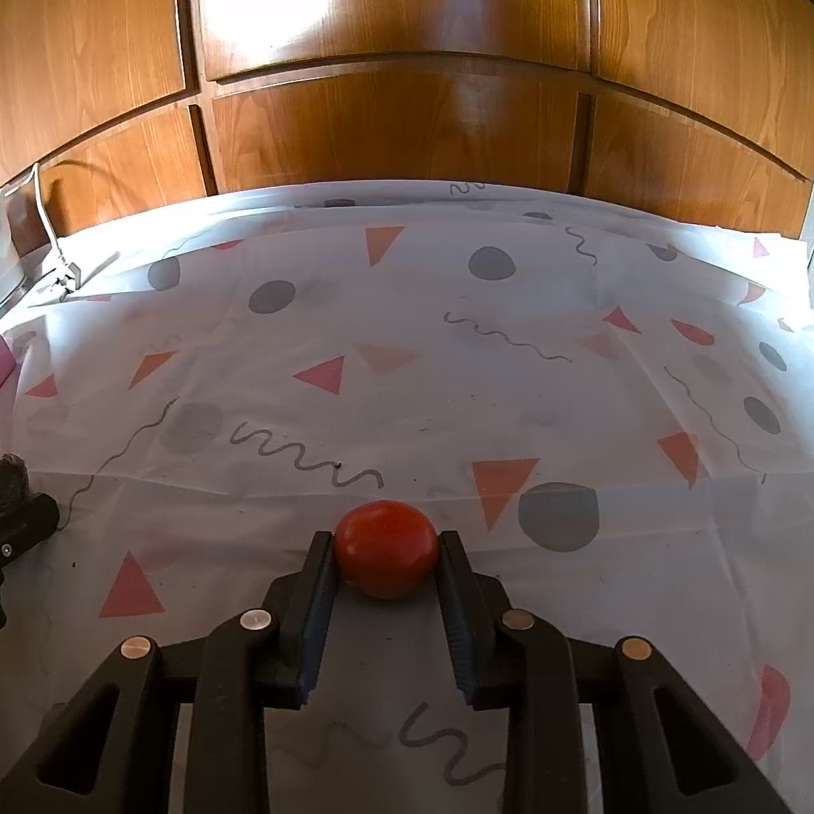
Question: Which half of the frame is the better place to drop a tool that must not touch the part of the patterned cloth near (x=643, y=438), left or right?
A: left
B: right
Answer: A

Question: If the patterned cloth near (x=643, y=438) were knocked straight sideways toward the closer of the photo's left and right edges, which edge would it head for, right or left?
A: right
B: left
Answer: A

